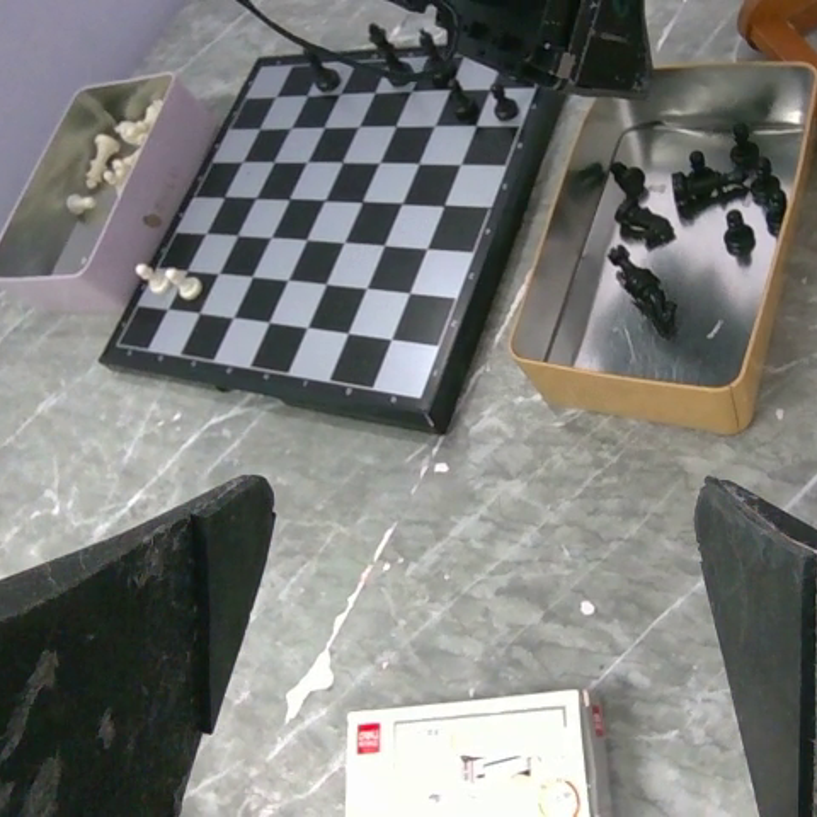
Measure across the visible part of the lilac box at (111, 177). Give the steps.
Actual size ≈ 21.3 cm
Edge pixels: (43, 309), (166, 73)
Apparent size = √((166 - 43)² + (309 - 73)²) = 266 px
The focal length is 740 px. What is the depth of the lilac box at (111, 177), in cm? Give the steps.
Distance = focal length × actual size / apparent size = 740 × 21.3 / 266 = 59.3 cm
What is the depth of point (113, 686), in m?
0.091
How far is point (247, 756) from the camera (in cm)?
37.8
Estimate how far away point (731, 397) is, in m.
0.323
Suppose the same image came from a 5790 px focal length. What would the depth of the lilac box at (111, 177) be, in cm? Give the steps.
Distance = focal length × actual size / apparent size = 5790 × 21.3 / 266 = 463.6 cm
